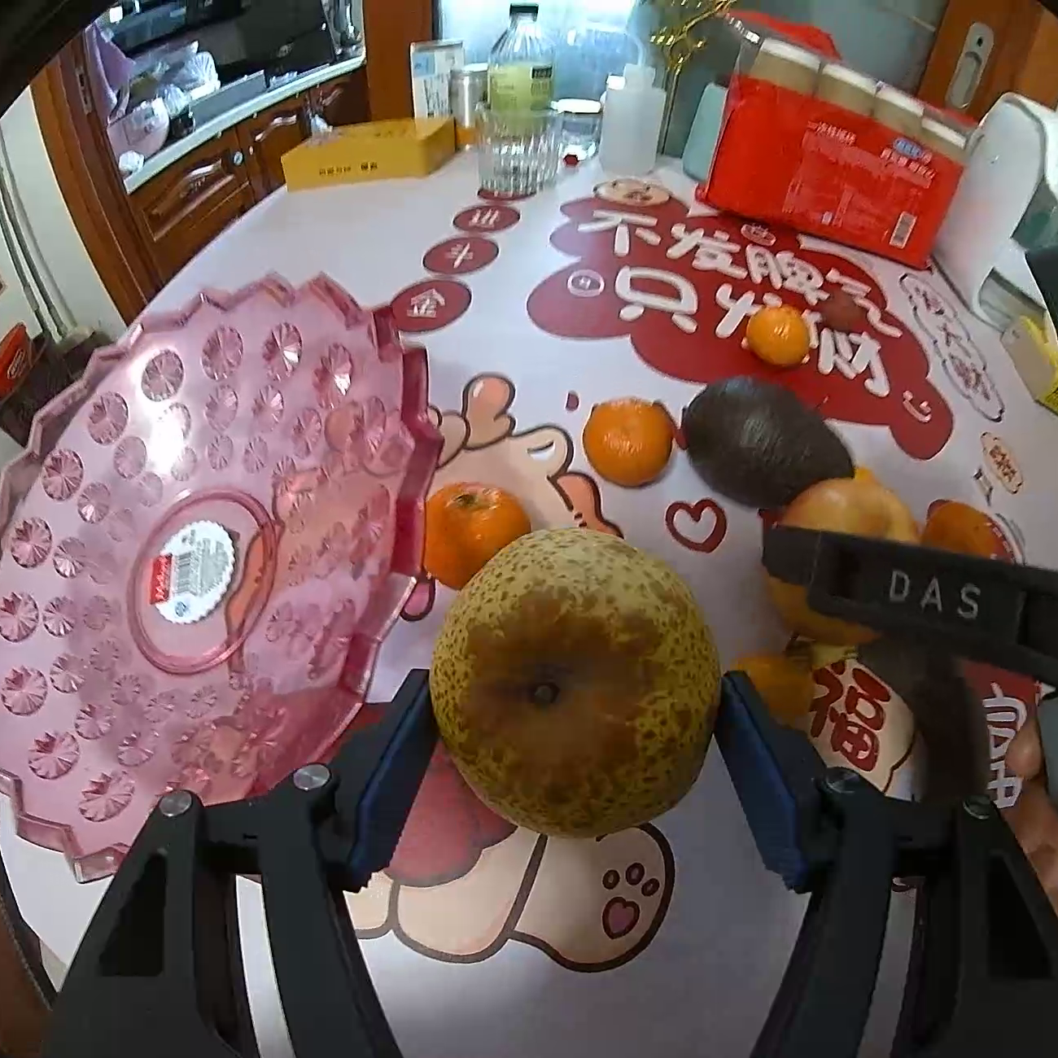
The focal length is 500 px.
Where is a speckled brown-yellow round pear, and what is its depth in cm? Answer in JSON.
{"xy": [574, 680], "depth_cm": 9.1}
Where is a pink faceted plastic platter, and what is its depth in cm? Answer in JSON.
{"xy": [168, 554], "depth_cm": 19.7}
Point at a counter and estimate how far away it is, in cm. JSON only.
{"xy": [379, 237], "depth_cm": 33.6}
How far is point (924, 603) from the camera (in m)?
0.086
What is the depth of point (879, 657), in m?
0.191
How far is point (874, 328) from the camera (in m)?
0.333
